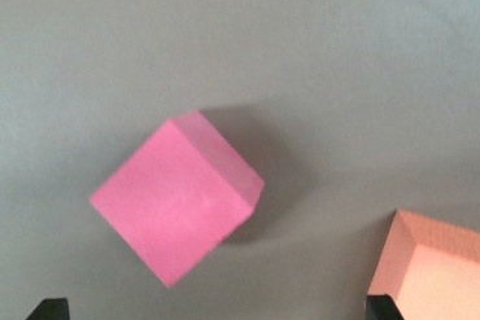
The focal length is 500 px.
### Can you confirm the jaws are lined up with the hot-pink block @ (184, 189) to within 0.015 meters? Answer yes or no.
No.

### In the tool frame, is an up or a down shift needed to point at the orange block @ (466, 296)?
down

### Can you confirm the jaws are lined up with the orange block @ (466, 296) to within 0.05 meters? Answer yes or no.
No.

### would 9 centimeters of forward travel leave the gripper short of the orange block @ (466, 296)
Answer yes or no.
No.

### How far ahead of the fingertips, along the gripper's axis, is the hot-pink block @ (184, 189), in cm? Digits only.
7.8

